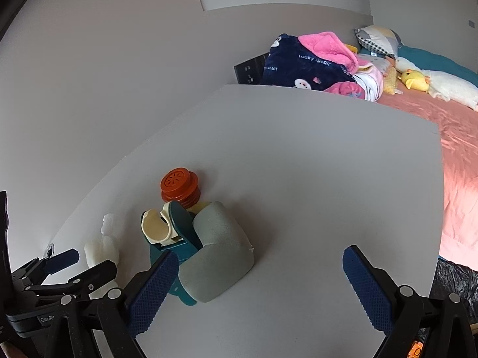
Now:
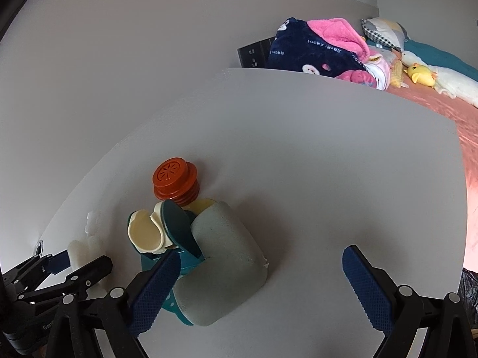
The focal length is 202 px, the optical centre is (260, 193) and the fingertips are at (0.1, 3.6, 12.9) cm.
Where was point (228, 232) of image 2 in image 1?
[221, 224]
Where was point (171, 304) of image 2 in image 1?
[175, 289]
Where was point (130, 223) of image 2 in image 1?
[143, 219]
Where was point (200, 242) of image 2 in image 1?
[200, 233]
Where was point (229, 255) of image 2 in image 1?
[222, 241]
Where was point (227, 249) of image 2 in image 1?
[221, 237]
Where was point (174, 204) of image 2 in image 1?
[179, 205]
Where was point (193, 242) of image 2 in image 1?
[194, 235]
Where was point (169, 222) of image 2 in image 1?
[175, 218]
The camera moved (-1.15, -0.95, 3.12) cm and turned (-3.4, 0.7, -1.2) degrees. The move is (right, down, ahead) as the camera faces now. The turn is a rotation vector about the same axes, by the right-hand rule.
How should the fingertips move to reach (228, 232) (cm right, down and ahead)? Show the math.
Same point in image 1: (221, 224)
Lens distortion: small
With the camera's turn undone = (221, 224) rotated by (3.4, -0.7, 1.2) degrees = (218, 211)
Shift in y = 211 − 232 = -21 px
Pixels from centre = 211 − 193 = 18 px
Depth = (focal length × move down − pixels from centre × move ahead) ÷ shift = (202 × (-0.95) − 18 × 3.12) ÷ (-21) = (-191.9 − 56.16) ÷ (-21) = -248.06 ÷ (-21) = 11.8 cm
Right of the camera = (x − centre x) × depth ÷ focal length = (228 − 260) × 11.8 ÷ 202 = -1.9 cm
Down from the camera = (y − centre y) × depth ÷ focal length = (232 − 193) × 11.8 ÷ 202 = 2.3 cm
From the fingertips = (right, down, depth) − fingertips = (-1.9, 2.3, 11.8) − (0.1, 3.6, 12.9) = (-2.0, -1.3, -1.1) cm
If I closed now, would that point be between the fingertips? maybe
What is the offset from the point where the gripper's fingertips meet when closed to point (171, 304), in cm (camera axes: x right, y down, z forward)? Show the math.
Same point in image 1: (175, 289)
Lens distortion: too large to triangulate
Depth by eye ≈ 11.4 cm
Right of the camera ≈ -6.2 cm
Down from the camera ≈ 7.7 cm
From the fingertips = (right, down, depth) − fingertips = (-6.2, 7.7, 11.4) − (0.1, 3.6, 12.9) = (-6.3, 4.1, -1.5) cm
If I closed now, would that point be between the fingertips? no
